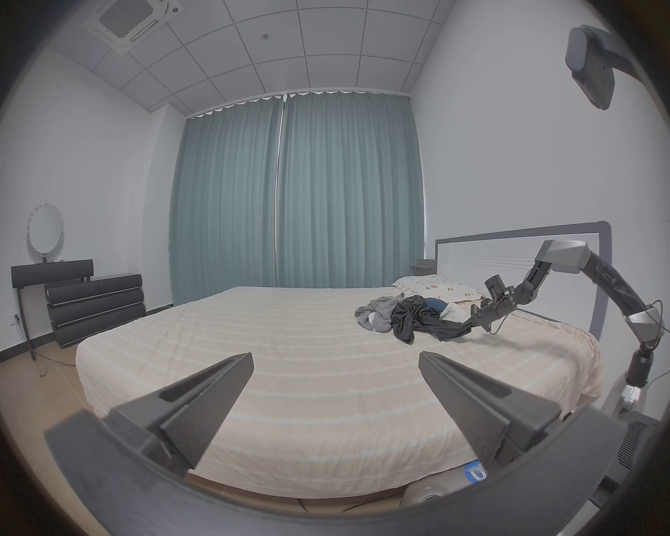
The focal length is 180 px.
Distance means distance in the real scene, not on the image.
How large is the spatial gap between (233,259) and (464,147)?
2556 millimetres

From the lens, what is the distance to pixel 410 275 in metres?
1.993

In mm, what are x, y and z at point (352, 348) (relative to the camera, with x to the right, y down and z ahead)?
(61, 270, 569)

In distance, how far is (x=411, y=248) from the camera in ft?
6.524

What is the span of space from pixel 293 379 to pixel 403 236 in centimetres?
190.0

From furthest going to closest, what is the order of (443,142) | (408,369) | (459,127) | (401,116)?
(401,116) → (443,142) → (459,127) → (408,369)

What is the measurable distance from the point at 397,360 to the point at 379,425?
0.244m

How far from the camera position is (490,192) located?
35.37 inches

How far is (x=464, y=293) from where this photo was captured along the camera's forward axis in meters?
1.015

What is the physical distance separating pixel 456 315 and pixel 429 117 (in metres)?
2.081

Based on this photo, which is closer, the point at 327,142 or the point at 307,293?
the point at 307,293

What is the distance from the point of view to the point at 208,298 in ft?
3.865

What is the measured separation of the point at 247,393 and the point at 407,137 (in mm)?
2662

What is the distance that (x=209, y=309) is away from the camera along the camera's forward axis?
0.914 meters

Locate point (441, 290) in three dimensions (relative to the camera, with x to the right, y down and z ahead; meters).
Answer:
(0.688, 0.148, 1.049)

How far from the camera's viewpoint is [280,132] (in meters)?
1.849

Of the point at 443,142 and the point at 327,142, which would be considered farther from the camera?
the point at 327,142

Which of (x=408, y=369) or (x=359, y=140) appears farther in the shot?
(x=359, y=140)

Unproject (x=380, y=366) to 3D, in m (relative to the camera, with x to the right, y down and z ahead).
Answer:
(0.130, 0.279, 0.461)

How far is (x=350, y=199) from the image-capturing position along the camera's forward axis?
191.8 centimetres

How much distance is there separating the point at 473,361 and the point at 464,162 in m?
1.454

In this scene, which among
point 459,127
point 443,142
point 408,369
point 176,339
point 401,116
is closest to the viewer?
point 408,369

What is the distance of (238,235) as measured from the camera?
195.5 centimetres
